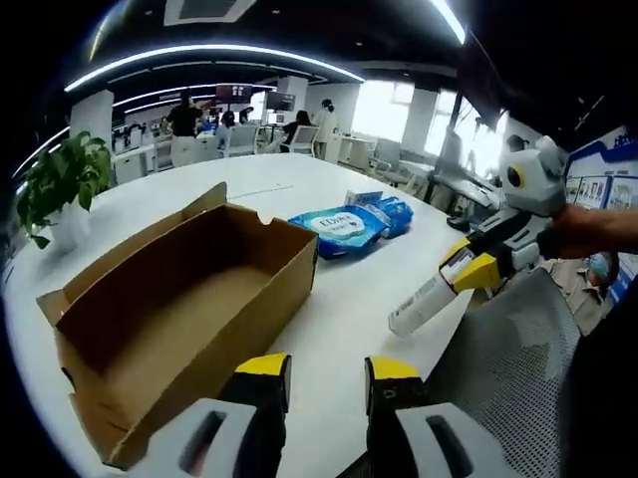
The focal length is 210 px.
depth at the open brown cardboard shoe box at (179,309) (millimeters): 213
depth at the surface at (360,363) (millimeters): 208
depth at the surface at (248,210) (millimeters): 255
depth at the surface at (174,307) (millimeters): 213
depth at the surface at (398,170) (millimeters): 2640
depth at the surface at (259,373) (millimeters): 78
